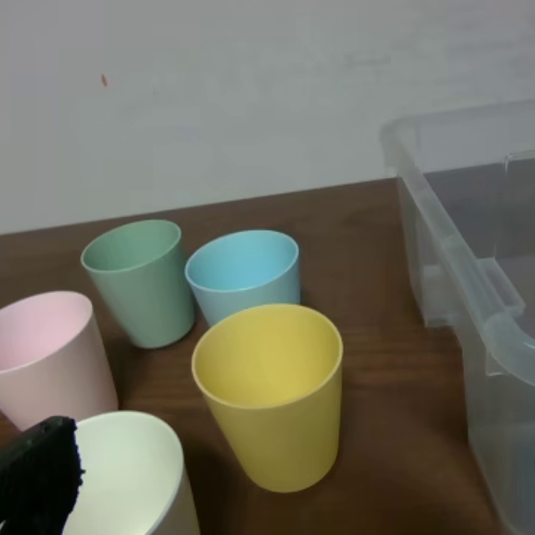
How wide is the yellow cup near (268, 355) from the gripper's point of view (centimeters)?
7cm
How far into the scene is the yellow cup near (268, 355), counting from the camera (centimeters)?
28cm
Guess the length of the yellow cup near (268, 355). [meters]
0.10m
